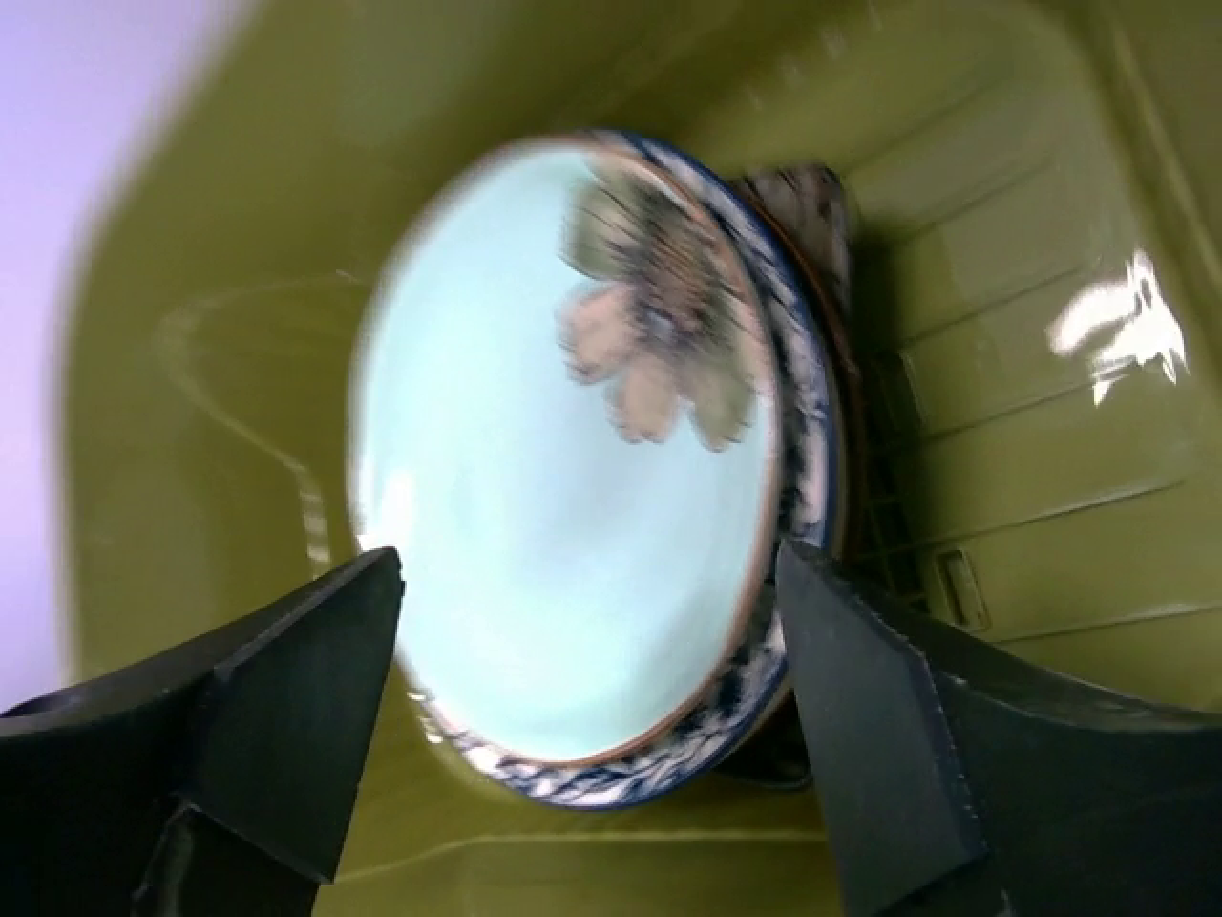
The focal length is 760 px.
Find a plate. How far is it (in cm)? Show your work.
Location: (566, 453)
Edge pixels: (565, 140), (565, 761)
Size in the image = 761 - 140 = 621 px
Actual size ≈ 18.5 cm
Distance = focal length · actual size / size in the image = 760 · 18.5 / 621 = 22.6 cm
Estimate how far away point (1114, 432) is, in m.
0.20
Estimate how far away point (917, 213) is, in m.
0.24
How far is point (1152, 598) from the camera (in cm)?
19.8
